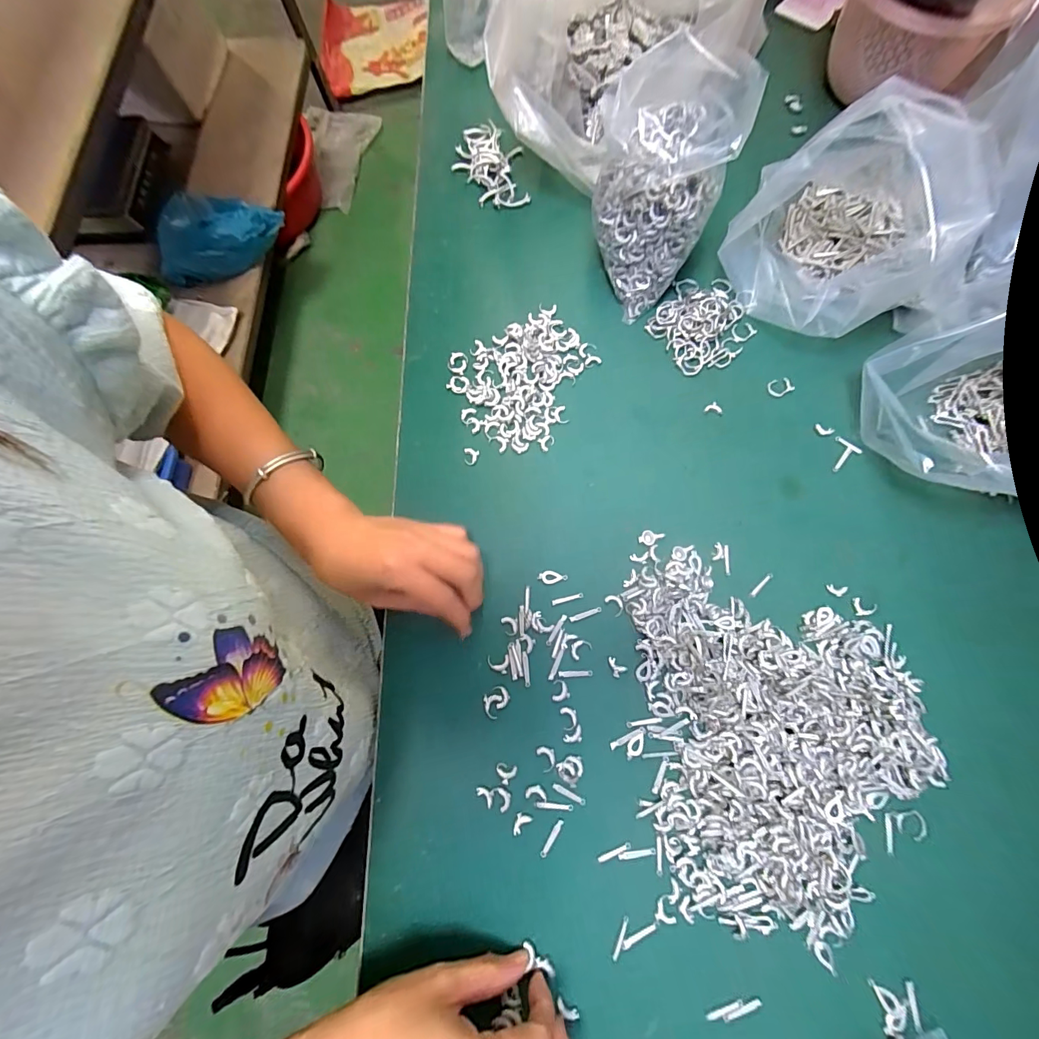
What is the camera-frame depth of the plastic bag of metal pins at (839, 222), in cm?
32.6
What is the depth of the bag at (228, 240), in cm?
100.9
